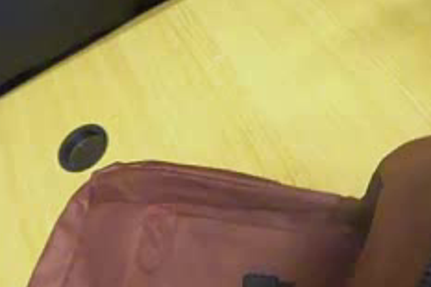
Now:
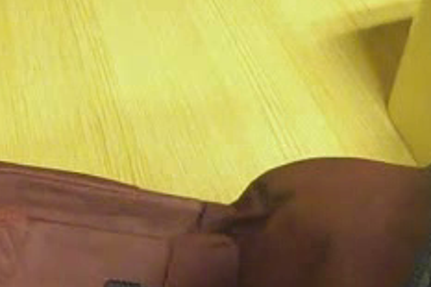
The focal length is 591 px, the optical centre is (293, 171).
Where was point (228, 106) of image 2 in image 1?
[371, 96]
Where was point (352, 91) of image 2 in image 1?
out of view
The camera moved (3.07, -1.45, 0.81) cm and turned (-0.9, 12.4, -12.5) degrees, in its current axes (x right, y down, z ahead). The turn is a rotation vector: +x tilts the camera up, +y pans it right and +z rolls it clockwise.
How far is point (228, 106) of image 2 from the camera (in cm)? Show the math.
Match in image 1: (371, 96)
Lens distortion: too large to triangulate
Depth by eye ≈ 52.3 cm
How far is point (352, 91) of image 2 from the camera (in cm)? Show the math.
Match in image 1: out of view, so can't triangulate
Depth by eye ≈ 54.4 cm
